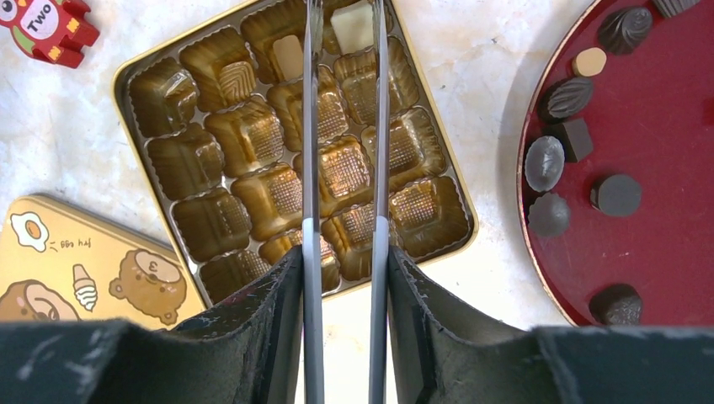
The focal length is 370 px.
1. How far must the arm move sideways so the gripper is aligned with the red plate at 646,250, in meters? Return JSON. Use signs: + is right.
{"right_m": 0.210}
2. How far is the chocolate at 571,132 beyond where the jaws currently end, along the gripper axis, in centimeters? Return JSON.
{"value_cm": 10.0}
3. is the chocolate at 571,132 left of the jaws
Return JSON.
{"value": false}
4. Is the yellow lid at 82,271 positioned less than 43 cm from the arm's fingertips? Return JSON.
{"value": true}
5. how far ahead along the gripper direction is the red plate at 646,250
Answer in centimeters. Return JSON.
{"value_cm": 5.9}
